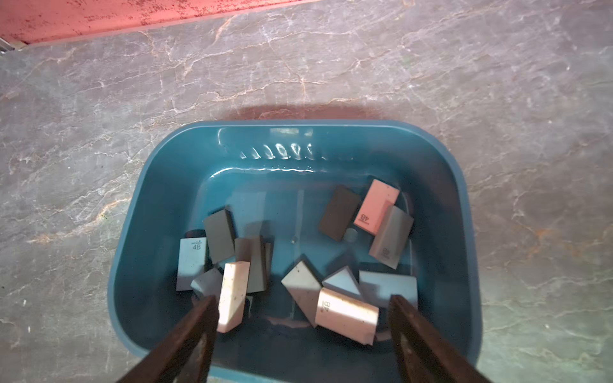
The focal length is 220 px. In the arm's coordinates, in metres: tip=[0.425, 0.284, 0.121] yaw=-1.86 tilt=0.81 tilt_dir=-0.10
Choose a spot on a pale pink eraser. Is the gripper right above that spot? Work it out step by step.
Pale pink eraser: at (382, 194)
Spot straight below the gripper: (322, 291)
Offset right in the picture ~ 0.054 m
Offset up in the picture ~ 0.075 m
Picture right, in the arm's axes = (cos(yaw), sin(yaw)) = (cos(-1.86), sin(-1.86)) = (-0.285, -0.958)
Picture up, in the arm's axes = (-sin(yaw), cos(yaw)) = (0.958, -0.285)
Move = offset right * picture right + offset up * picture up = 0.054 * (-0.285, -0.958) + 0.075 * (0.958, -0.285) = (0.056, -0.073) m
Target = tip + move = (0.425, 0.284) + (0.056, -0.073) = (0.481, 0.211) m
Length of the move = sqrt(0.056**2 + (-0.073)**2) = 0.092 m
Lined up (within 0.02 m)? 0.092 >= 0.02, so no
